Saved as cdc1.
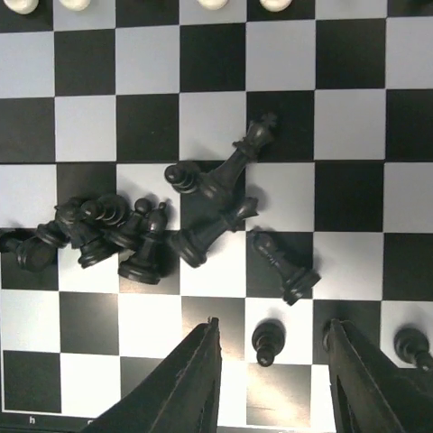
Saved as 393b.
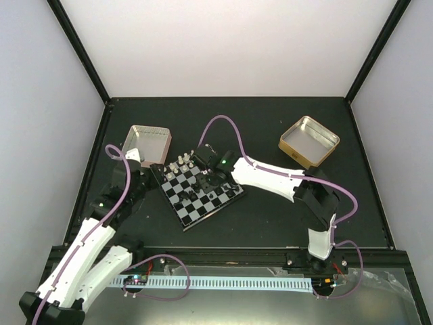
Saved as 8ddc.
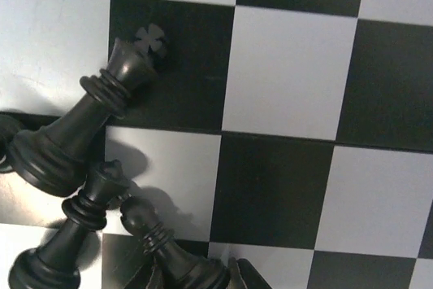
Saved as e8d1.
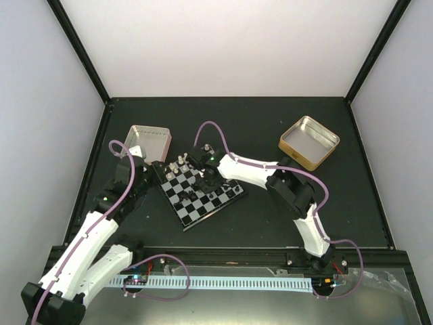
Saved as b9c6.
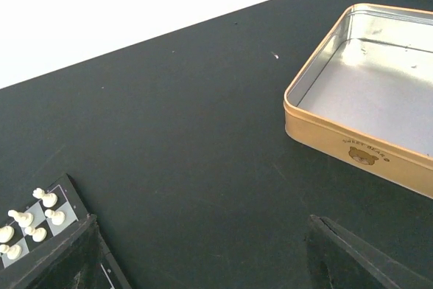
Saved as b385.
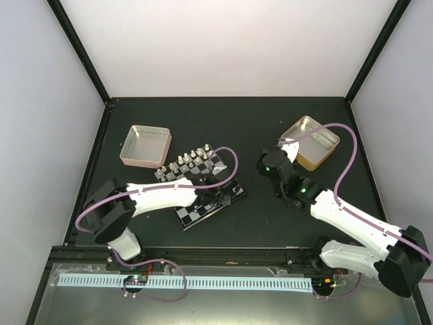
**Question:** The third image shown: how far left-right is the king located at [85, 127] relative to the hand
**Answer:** Left by 0.027 meters.

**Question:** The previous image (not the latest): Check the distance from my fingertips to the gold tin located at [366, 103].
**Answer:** ~0.312 meters.

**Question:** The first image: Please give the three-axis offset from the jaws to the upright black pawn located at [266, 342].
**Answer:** Left by 0.003 meters / down by 0.046 meters / forward by 0.045 meters.

